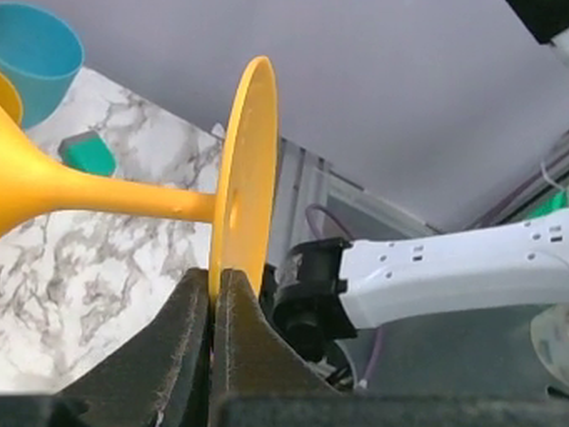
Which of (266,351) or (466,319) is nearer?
(266,351)

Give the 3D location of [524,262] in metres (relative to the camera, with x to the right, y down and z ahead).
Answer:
(0.173, 0.035, 0.482)

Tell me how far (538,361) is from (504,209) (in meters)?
0.218

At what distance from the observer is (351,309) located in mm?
546

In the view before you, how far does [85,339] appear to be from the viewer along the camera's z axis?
1.873 feet

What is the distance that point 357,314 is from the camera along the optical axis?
21.58 inches

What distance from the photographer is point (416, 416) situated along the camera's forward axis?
0.034 metres

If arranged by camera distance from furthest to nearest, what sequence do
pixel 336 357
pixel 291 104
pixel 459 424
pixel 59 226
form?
1. pixel 291 104
2. pixel 336 357
3. pixel 59 226
4. pixel 459 424

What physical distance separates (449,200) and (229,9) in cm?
40.0

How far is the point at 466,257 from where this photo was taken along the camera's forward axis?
50.8 cm

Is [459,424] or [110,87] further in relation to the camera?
[110,87]

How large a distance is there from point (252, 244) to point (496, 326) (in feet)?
2.564

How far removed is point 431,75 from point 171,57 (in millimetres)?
315

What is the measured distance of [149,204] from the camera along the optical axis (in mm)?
163

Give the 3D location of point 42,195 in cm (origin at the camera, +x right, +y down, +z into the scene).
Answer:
(-6.1, -0.4, 16.2)

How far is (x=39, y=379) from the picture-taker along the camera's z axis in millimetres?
529

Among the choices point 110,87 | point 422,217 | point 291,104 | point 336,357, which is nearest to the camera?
point 336,357

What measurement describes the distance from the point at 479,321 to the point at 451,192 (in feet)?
0.575

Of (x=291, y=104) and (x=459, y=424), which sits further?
(x=291, y=104)

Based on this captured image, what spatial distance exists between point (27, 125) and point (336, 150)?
442 mm

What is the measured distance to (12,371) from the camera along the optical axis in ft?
1.707

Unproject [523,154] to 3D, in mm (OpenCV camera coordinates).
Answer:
(300, -75, 840)

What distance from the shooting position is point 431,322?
2.718 feet
